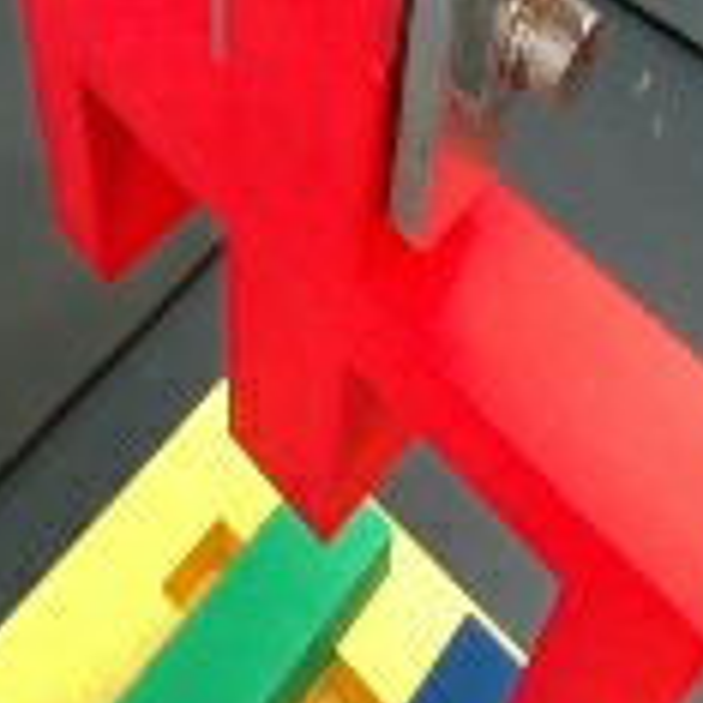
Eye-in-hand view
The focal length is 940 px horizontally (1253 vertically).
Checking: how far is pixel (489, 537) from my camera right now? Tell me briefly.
44.8cm, roughly.
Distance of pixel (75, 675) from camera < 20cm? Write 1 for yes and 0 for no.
0
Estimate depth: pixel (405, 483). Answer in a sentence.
It's roughly 45.8cm from the lens.
